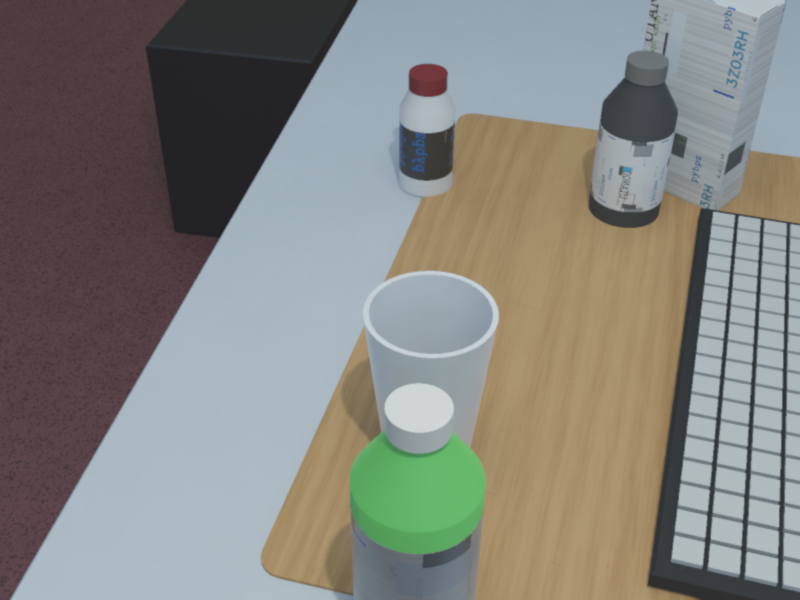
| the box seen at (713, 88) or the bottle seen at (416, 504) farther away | the box |
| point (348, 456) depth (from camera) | 25 inches |
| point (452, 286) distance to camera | 24 inches |
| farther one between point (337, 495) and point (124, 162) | point (124, 162) |
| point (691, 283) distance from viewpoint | 30 inches |
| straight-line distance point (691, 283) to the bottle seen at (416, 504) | 14 inches |
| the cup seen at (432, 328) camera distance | 25 inches |
